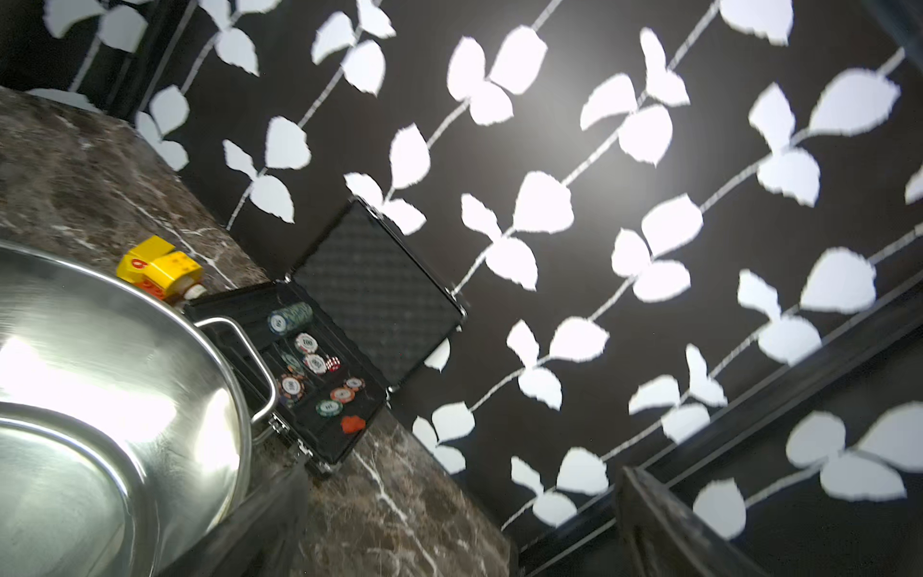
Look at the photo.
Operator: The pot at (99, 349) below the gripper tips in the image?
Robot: No
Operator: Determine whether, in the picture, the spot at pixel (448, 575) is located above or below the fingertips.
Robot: Below
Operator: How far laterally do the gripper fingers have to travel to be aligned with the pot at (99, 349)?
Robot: Left by 29.1 cm
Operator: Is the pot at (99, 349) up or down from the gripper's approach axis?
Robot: Down
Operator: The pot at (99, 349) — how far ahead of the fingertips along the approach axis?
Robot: 15.0 cm
